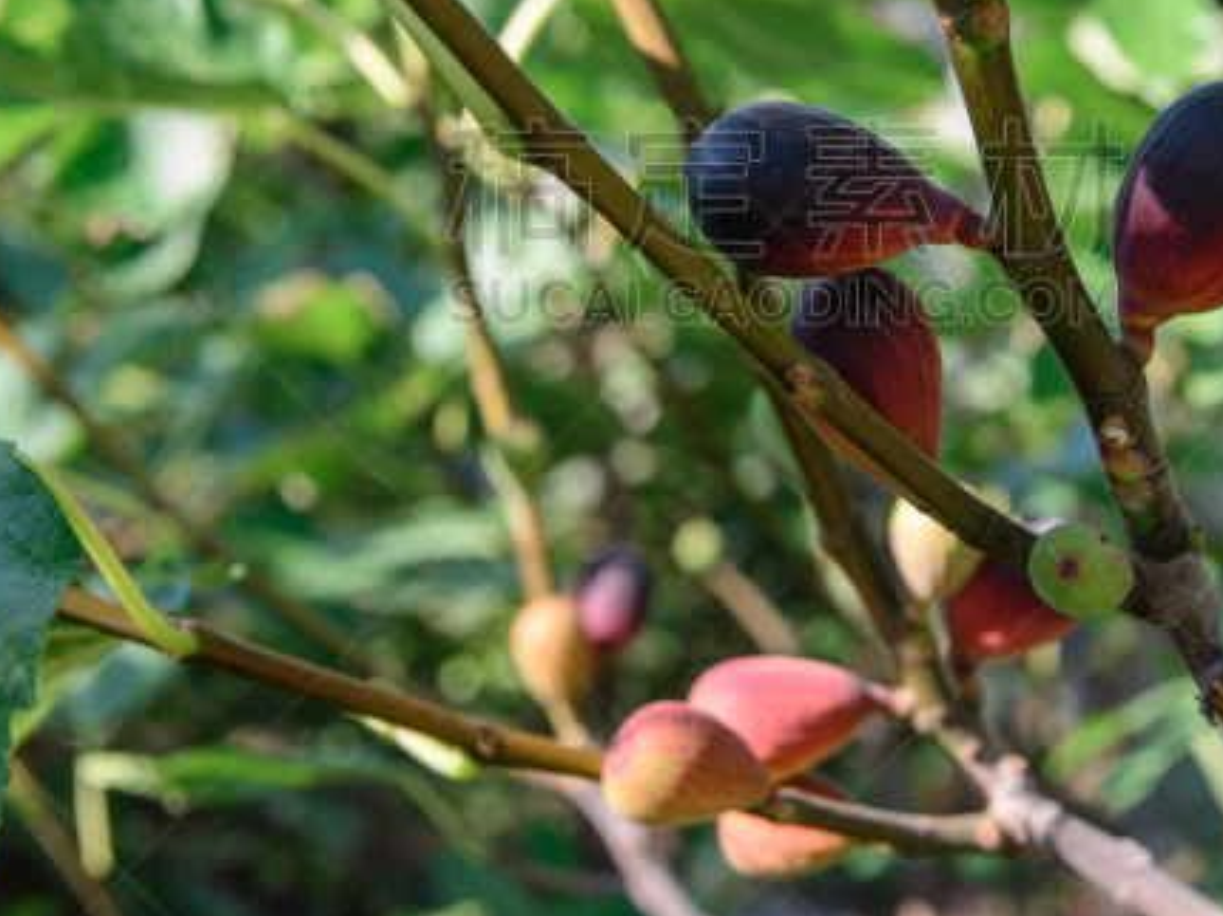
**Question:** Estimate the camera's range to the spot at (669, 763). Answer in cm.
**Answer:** Around 43.0 cm.

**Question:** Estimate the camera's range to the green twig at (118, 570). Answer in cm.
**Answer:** Around 43.1 cm.

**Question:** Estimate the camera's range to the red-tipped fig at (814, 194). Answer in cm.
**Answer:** Around 38.0 cm.

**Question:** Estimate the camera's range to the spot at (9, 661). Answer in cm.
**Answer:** Around 41.6 cm.

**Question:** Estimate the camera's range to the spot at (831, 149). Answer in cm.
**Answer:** Around 38.2 cm.

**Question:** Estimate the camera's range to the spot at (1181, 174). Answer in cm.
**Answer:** Around 38.7 cm.

